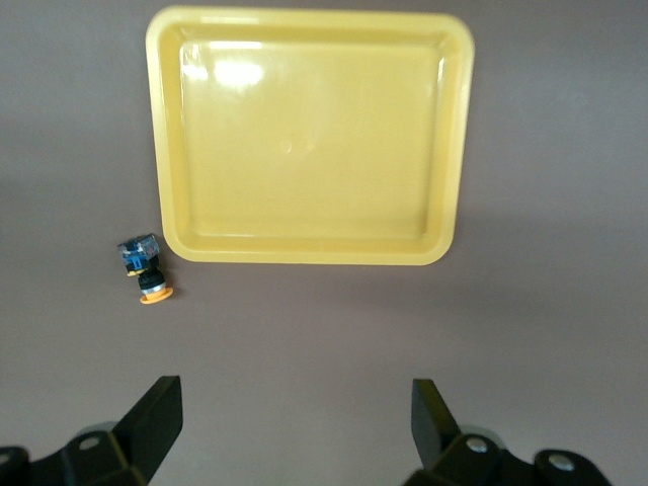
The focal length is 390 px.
the yellow tray @ (310, 142) vertical alignment error from the gripper's centerline, hand camera: 0.14 m up
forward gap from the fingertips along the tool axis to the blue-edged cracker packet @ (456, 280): no blue-edged cracker packet in view
